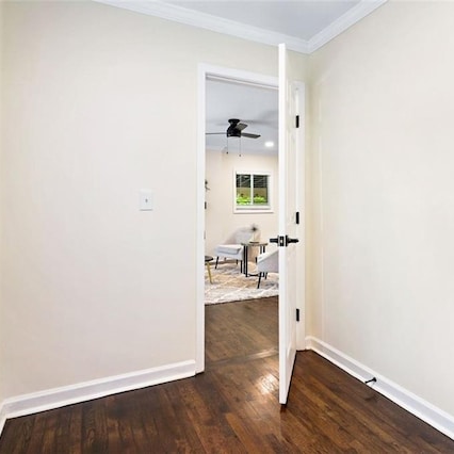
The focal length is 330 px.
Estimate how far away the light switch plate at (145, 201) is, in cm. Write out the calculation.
Edges: (146, 189), (145, 211)
Physical size ~ 14.0 cm
Apparent size = sqrt((146 - 145)**2 + (211 - 189)**2) = 22 px
Distance = focal length * physical size / apparent size = 330 * 14.0 / 22 = 210.0 cm
